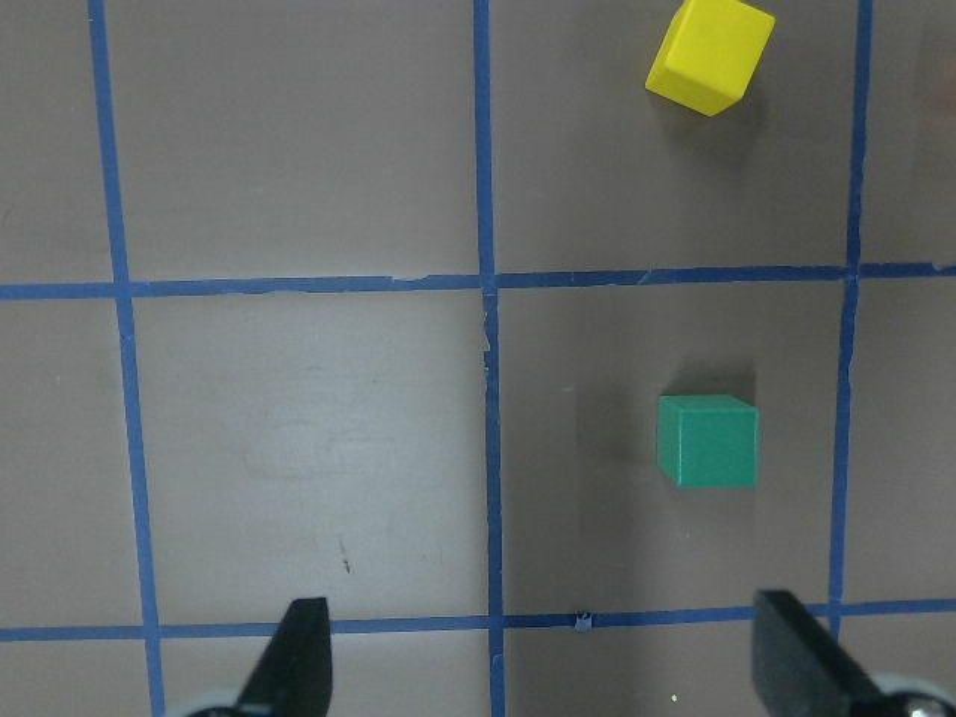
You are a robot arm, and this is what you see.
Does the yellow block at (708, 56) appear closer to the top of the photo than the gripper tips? Yes.
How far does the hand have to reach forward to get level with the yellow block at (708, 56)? 250 mm.
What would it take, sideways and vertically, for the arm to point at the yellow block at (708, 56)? 115 mm right, 204 mm up.
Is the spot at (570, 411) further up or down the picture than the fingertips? Up.
